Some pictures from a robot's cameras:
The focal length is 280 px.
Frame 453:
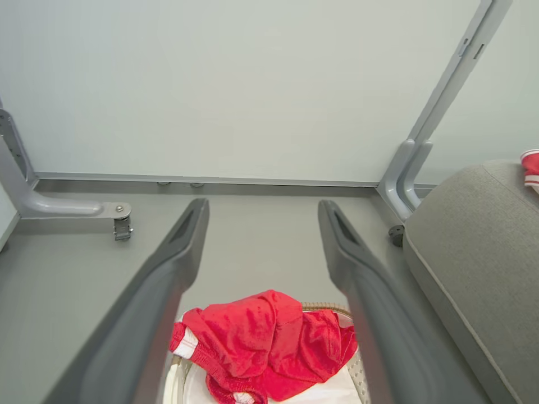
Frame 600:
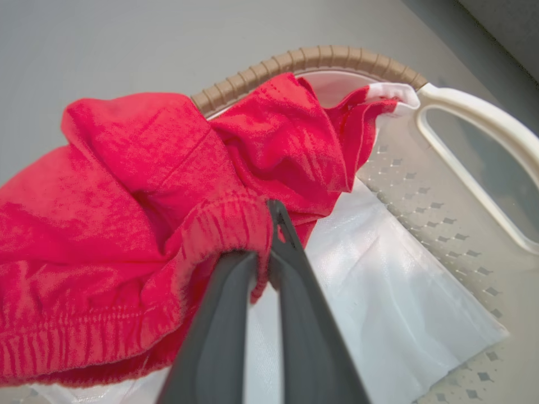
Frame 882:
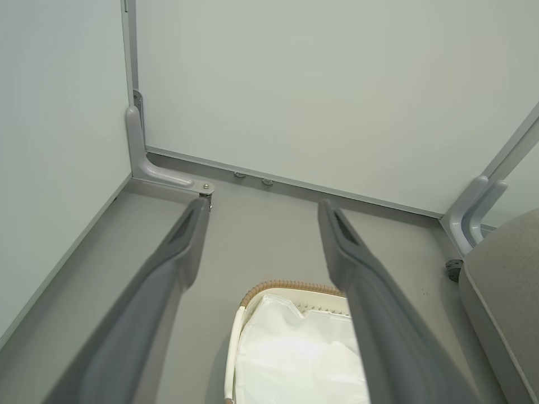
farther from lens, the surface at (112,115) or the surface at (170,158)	the surface at (170,158)
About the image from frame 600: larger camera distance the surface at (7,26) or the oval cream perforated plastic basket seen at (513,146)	the surface at (7,26)
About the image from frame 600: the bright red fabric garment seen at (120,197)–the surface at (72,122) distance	36 mm
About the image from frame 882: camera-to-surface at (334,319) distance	499 mm
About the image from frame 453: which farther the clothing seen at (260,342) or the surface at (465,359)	the surface at (465,359)
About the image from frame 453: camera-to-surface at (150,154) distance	627 mm
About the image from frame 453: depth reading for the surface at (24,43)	424 mm
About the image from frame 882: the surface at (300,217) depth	813 mm
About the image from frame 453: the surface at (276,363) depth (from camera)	430 mm
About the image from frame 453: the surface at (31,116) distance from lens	507 mm
